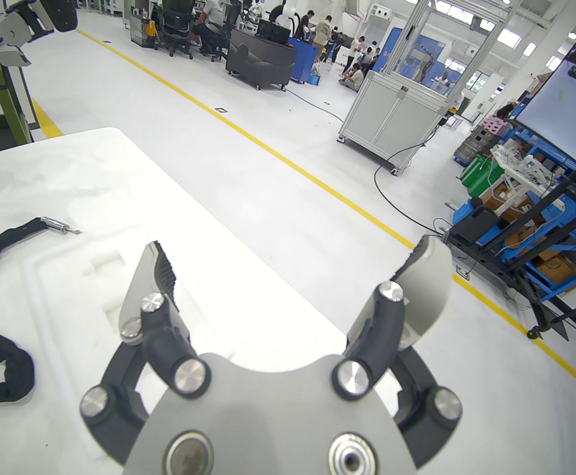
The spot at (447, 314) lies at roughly 1.4 metres from the camera.
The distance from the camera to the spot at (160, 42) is 3.8 metres.
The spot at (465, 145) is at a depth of 4.4 metres.
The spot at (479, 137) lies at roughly 4.2 metres from the camera.
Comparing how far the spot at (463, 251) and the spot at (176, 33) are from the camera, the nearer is the spot at (463, 251).
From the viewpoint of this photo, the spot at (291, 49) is 3.4 metres away.
